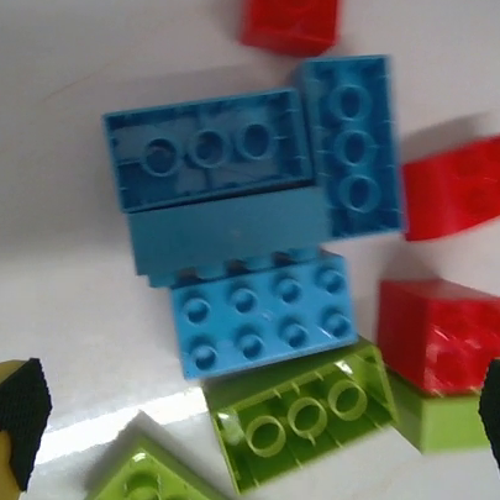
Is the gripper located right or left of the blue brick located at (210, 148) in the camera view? right
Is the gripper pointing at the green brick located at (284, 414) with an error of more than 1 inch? yes
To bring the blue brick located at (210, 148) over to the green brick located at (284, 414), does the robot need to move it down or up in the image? down
